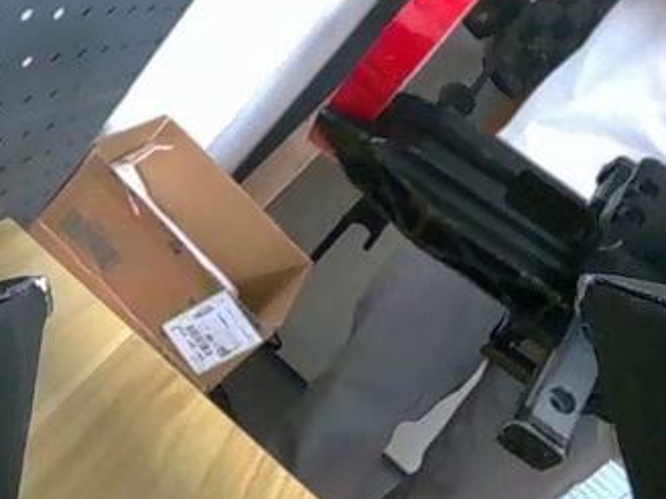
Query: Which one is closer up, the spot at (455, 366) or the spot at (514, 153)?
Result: The nearer one is the spot at (514, 153).
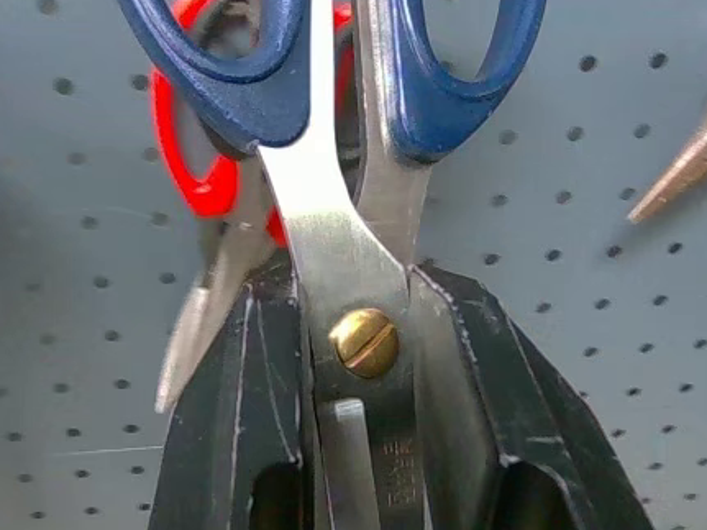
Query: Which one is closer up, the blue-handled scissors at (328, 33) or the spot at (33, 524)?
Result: The nearer one is the blue-handled scissors at (328, 33).
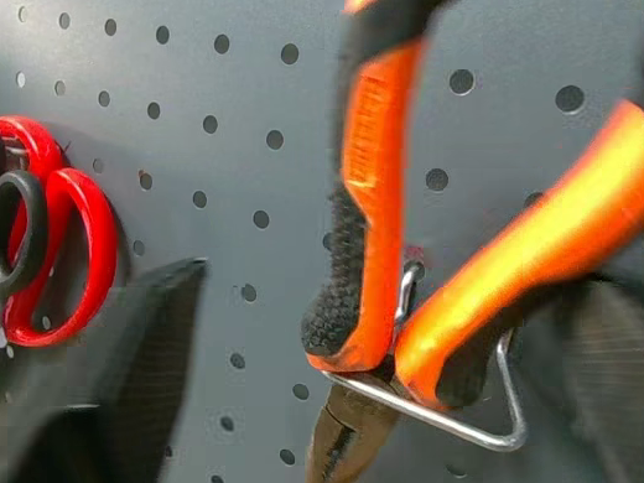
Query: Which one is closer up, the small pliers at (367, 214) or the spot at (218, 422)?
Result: The nearer one is the small pliers at (367, 214).
